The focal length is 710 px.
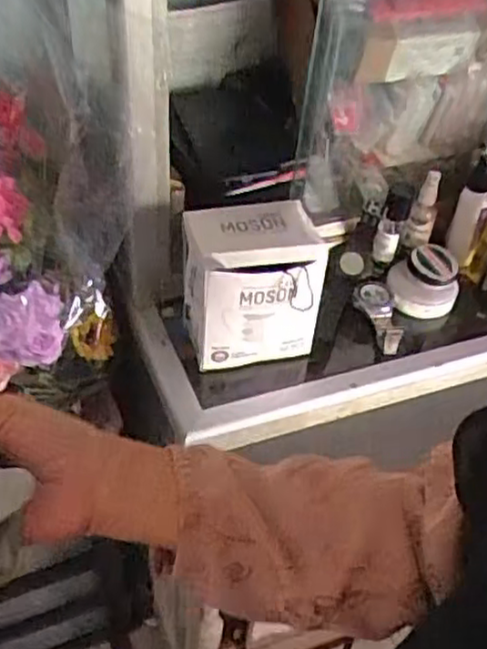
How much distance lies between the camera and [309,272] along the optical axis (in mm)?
670

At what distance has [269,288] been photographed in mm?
674

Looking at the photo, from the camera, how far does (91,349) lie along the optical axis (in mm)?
809

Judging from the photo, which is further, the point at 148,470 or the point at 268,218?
the point at 268,218

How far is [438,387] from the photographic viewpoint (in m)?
0.80

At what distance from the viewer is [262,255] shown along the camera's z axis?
2.114 ft

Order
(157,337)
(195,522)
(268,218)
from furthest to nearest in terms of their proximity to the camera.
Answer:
(157,337) → (268,218) → (195,522)

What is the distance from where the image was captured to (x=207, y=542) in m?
0.39

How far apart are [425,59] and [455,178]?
14.9 cm

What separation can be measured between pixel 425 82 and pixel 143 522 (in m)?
0.60

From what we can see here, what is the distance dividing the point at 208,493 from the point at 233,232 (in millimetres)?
331

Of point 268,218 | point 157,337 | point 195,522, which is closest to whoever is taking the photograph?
point 195,522

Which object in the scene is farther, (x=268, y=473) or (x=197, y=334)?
(x=197, y=334)

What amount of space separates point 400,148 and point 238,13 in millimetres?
243

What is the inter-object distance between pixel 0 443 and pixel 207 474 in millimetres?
113

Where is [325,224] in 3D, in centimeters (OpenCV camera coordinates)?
(9.6, -11.6, 84.0)

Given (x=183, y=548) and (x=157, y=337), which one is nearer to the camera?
(x=183, y=548)

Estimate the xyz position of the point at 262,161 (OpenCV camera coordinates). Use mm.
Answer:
(27, -226, 1009)

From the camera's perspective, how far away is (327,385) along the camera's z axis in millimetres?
742

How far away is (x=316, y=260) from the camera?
2.185 feet

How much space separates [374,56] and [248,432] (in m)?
0.40

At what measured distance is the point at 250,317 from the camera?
70.2 centimetres

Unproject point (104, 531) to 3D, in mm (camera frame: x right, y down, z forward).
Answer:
(-76, 112, 379)
